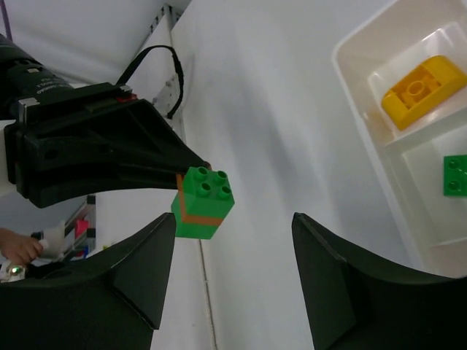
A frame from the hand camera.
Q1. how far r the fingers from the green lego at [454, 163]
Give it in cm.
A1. 18.4

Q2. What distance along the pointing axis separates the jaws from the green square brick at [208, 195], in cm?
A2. 4.2

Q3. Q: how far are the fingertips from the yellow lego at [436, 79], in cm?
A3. 21.1

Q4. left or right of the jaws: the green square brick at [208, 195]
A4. left

